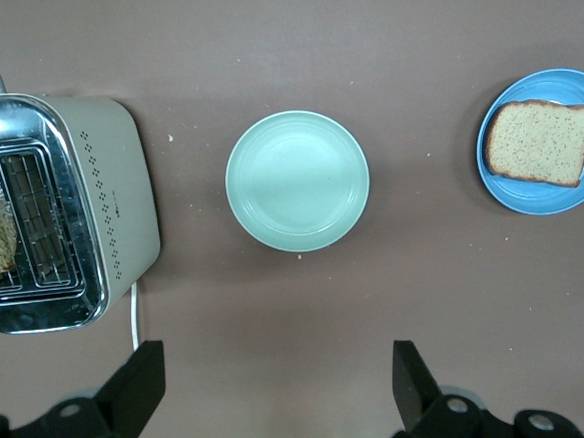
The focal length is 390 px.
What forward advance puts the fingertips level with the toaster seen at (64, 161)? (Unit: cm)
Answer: Around 22.0 centimetres
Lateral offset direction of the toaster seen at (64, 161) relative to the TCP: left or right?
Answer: Left
